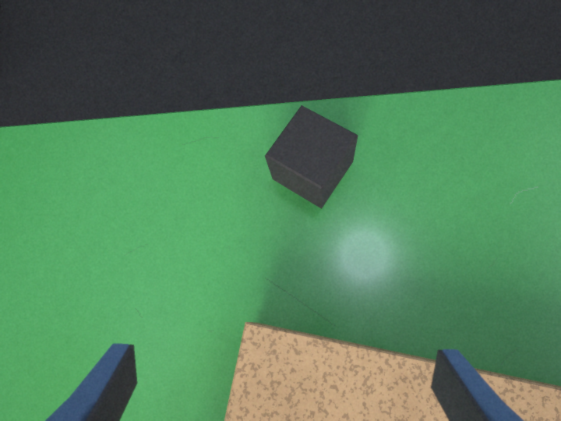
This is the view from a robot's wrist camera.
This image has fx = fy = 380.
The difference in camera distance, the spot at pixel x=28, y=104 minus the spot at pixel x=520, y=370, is 117 cm.
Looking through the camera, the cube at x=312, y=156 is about 18 cm away.
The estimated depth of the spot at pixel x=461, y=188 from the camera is 20 cm.
